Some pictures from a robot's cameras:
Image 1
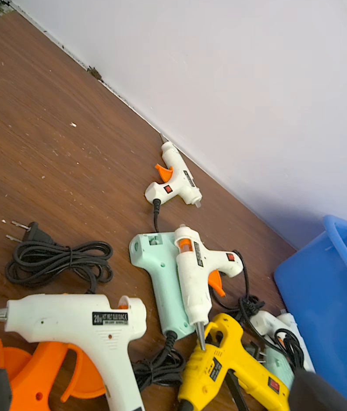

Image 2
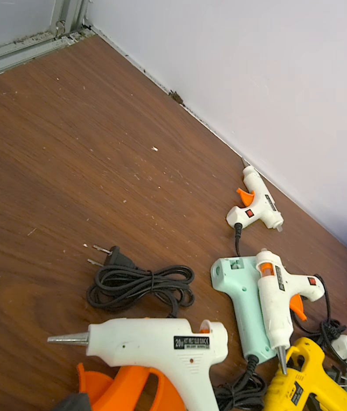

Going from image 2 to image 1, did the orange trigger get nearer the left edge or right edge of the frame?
Left edge

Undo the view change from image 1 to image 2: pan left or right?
Right

